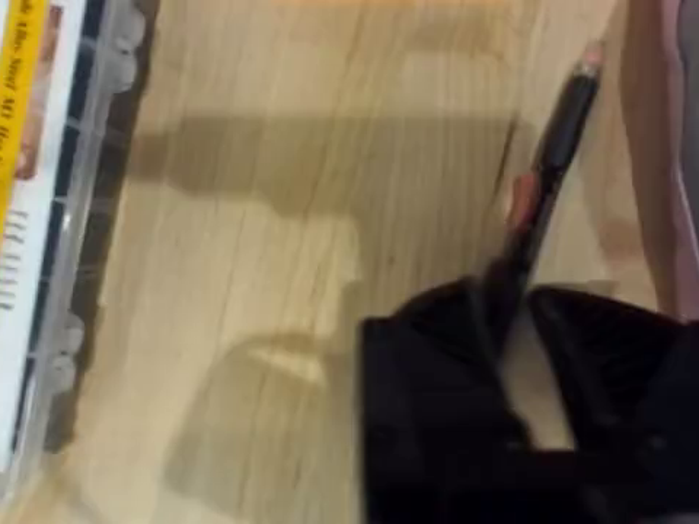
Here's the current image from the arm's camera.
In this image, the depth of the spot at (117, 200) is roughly 200 mm.
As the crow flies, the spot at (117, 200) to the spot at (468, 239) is 131 mm.
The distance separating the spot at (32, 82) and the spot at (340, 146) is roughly 98 mm.
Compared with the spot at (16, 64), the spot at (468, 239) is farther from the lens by 38 mm.
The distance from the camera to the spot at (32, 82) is 164 mm.
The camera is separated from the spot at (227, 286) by 203 mm.
